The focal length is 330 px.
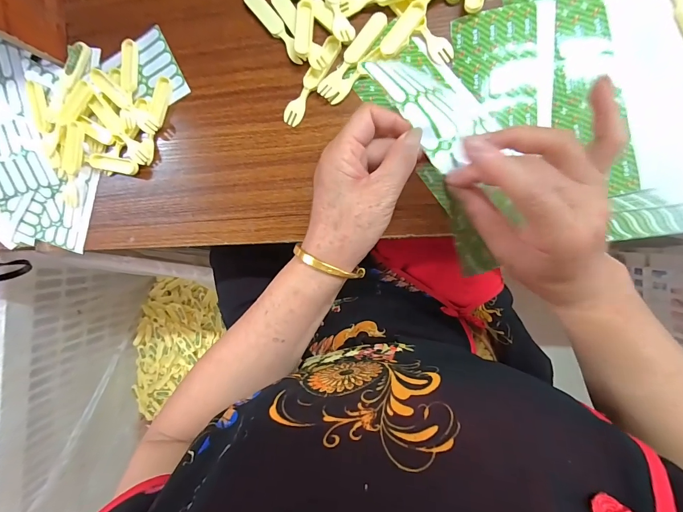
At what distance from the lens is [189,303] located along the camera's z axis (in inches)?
40.83

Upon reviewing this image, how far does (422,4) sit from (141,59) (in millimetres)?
334

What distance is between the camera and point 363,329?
36.8 cm

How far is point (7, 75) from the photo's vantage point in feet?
1.342

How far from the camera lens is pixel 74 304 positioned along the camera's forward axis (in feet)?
2.826

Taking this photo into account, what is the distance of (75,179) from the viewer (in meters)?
0.416

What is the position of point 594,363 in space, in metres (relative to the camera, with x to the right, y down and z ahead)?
(0.209, 0.089, 0.279)

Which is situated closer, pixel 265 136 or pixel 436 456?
pixel 436 456

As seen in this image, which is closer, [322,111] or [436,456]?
[436,456]

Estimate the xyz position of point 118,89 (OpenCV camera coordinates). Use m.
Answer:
(-0.271, -0.202, 0.396)

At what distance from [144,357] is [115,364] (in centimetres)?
8.7

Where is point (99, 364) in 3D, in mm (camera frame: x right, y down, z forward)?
(-697, 312, 946)

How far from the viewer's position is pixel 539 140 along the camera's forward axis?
0.706 ft

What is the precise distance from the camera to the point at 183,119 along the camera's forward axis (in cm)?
40.2

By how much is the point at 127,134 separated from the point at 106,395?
0.914m

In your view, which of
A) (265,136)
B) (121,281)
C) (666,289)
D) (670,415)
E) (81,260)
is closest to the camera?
(670,415)

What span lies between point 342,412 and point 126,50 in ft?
1.550

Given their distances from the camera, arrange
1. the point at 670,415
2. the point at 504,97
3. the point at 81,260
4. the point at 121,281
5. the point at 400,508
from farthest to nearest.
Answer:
the point at 121,281 → the point at 81,260 → the point at 504,97 → the point at 670,415 → the point at 400,508

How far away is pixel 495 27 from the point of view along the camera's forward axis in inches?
13.35

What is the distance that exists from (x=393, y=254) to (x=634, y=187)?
0.860 feet

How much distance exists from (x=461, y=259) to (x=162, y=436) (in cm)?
30.2

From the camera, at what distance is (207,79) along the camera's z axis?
0.395 metres
